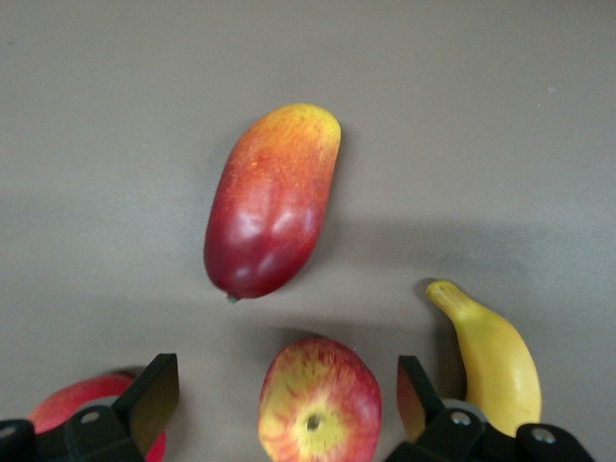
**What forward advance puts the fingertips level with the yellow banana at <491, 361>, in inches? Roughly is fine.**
2

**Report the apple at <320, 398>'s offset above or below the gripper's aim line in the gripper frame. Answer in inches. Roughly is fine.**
1 down

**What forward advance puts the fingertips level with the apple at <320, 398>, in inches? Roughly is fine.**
1

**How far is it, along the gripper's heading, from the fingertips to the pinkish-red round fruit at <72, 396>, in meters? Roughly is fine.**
0.04

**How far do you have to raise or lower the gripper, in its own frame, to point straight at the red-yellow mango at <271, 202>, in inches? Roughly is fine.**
3 up

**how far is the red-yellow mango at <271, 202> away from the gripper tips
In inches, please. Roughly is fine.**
3

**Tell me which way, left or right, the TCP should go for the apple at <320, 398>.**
right

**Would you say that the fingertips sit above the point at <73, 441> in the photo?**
yes

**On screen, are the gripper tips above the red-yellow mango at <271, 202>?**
no

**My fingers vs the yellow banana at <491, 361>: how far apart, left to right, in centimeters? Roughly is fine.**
11 right

